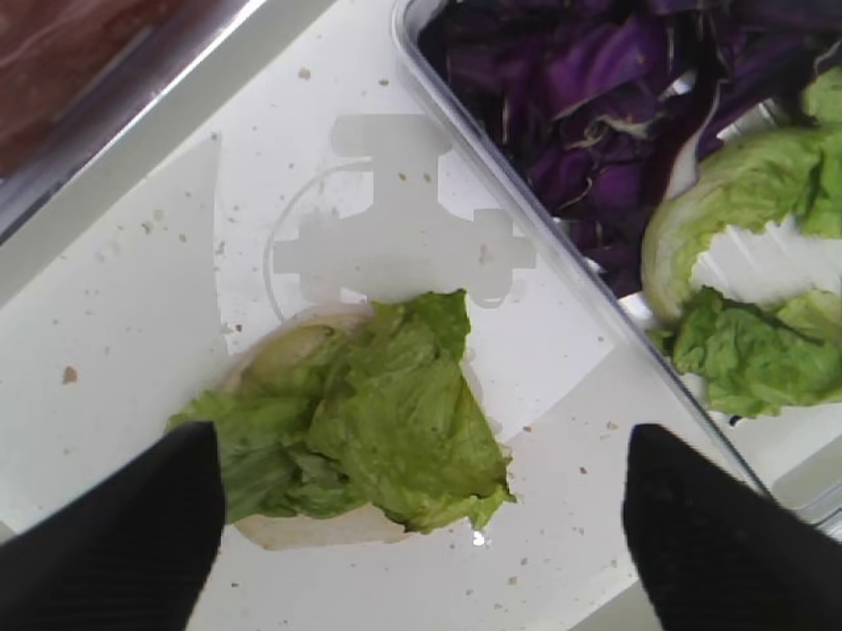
- how far is the bright light-green crinkly lettuce leaf located at (340,421) off the gripper centerline, left or right, in cm?
= left 2.5
- How far am I from the tray located at (791,452), measured at the fingertips, in cm? Leave out the unit.
= 18.9
- The bright light-green crinkly lettuce leaf located at (340,421): how far in front of the fingers, along the direction the hand points, in cm? Leave out the unit.
= 6.7
